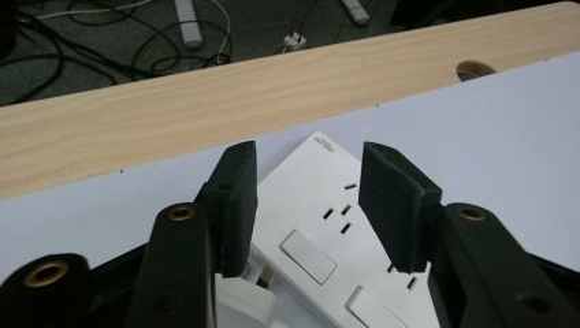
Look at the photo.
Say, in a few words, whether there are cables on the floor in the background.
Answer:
Yes, there are.
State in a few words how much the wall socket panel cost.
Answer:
Can't tell from the photo.
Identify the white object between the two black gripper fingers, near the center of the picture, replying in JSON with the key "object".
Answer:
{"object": "double electrical wall socket"}
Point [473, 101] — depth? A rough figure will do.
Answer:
258 mm
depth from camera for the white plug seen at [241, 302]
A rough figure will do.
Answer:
132 mm
